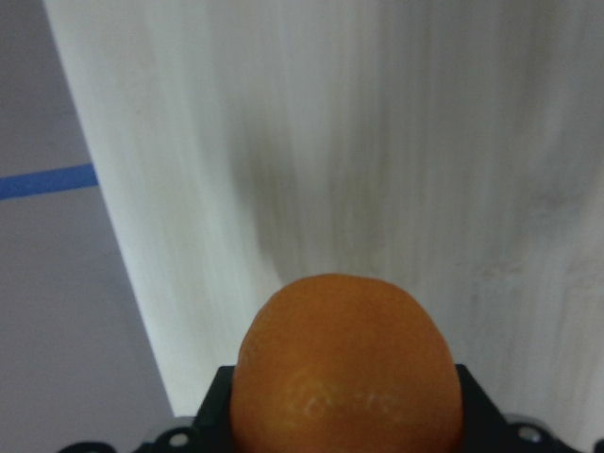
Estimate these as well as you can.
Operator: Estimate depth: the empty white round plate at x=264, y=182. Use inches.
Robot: no empty white round plate in view
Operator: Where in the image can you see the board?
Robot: x=425, y=142
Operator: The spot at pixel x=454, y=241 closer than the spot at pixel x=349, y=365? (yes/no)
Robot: no
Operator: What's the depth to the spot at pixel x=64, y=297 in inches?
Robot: 8.5 inches
